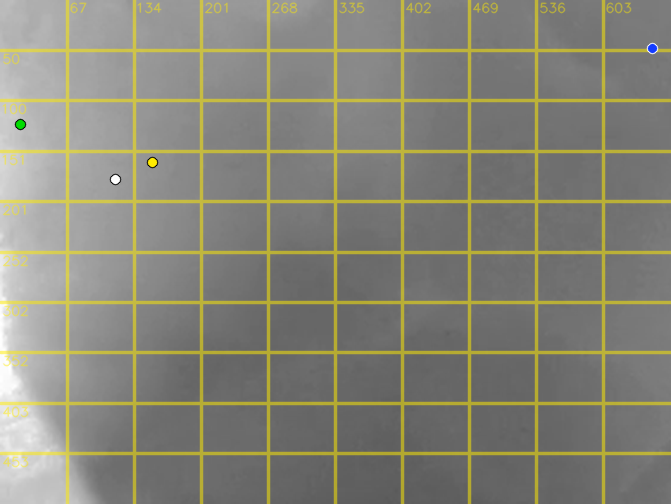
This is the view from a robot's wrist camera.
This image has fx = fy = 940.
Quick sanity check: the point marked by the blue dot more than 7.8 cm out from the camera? Nope
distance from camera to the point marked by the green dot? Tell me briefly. 6.4 cm from the camera.
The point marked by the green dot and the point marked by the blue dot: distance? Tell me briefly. Around 4.2 cm, point to point.
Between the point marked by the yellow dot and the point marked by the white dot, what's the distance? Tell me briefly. The distance is about 0.3 cm.
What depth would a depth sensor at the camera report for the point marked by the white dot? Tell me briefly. The depth is 6.7 cm.
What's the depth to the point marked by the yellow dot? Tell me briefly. 6.6 cm or so.
